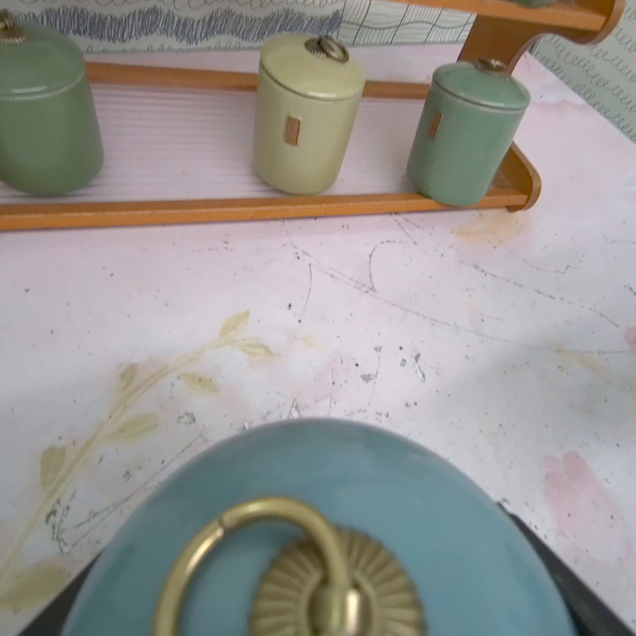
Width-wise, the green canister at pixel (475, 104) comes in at 7.6 centimeters.
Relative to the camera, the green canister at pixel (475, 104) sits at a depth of 30.7 centimeters.
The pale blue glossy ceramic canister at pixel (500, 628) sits 5.7 centimeters from the camera.
